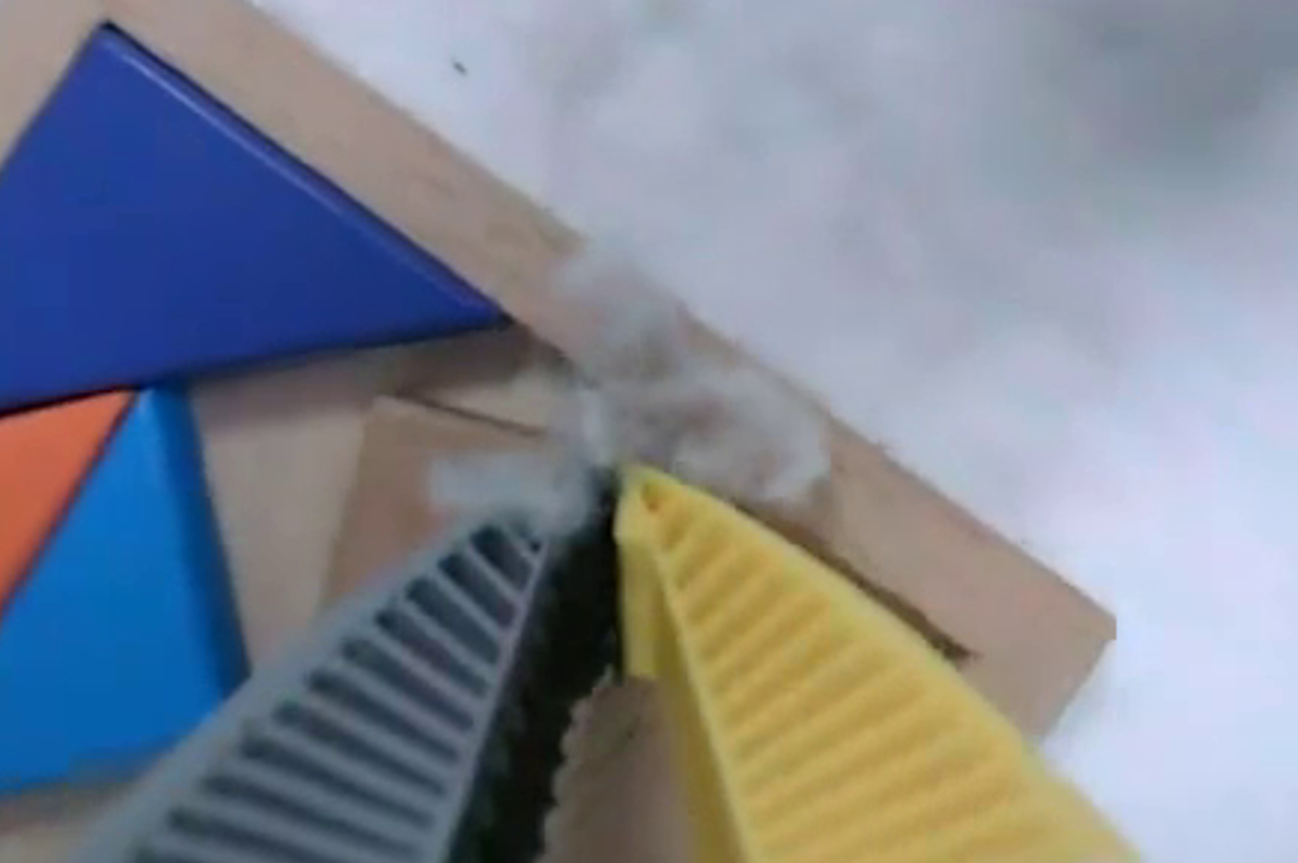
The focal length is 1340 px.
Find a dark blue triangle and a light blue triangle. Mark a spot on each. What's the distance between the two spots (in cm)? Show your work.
Dark blue triangle: at (123, 245), depth ≈ 12.9 cm
Light blue triangle: at (105, 614), depth ≈ 12.8 cm
Difference across the image ≈ 3.5 cm
Depth difference = 12.9 − 12.8 = 0.1 cm
Total distance = √(difference across the image² + depth difference²) = √(3.5² + 0.1²) = 3.5 cm
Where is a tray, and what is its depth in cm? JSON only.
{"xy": [936, 543], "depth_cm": 12.5}
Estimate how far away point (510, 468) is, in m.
0.123
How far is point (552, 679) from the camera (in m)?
0.107
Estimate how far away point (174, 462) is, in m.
0.131
